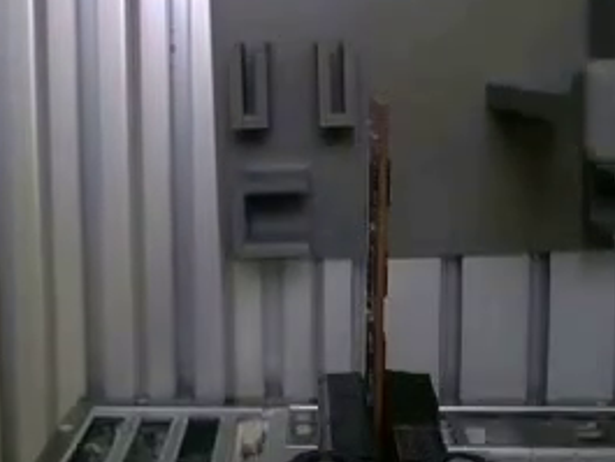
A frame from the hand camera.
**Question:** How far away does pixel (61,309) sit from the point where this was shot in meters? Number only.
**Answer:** 0.408

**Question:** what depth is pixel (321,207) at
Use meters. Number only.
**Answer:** 0.397

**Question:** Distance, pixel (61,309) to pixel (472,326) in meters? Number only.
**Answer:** 0.182

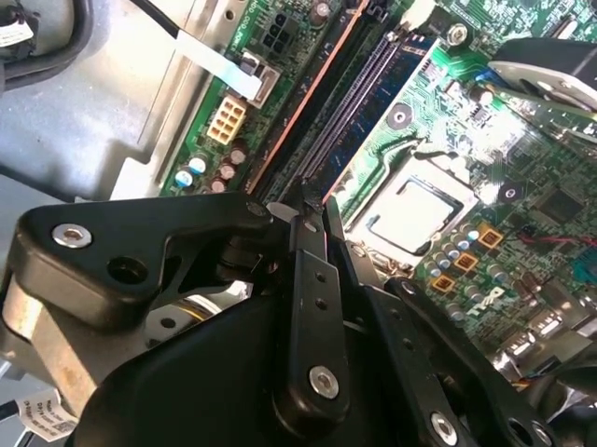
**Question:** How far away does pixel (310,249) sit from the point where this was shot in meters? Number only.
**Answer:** 0.109

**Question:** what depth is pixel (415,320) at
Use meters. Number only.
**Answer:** 0.106

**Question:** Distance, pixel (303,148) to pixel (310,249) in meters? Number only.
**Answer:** 0.073

